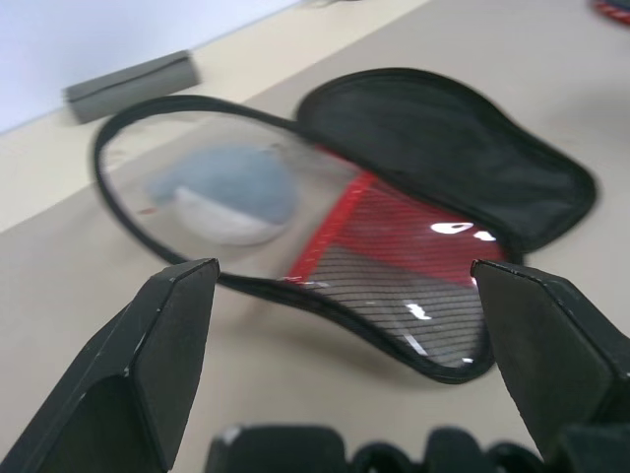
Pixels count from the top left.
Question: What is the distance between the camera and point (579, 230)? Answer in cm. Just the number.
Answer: 27.6

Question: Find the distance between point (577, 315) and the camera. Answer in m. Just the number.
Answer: 0.068

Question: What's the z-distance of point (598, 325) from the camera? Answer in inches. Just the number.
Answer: 2.6

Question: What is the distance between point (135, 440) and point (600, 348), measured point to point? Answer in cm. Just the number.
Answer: 7.8

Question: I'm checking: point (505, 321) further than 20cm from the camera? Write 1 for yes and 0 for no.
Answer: 0

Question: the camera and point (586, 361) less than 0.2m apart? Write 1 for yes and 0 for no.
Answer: 1

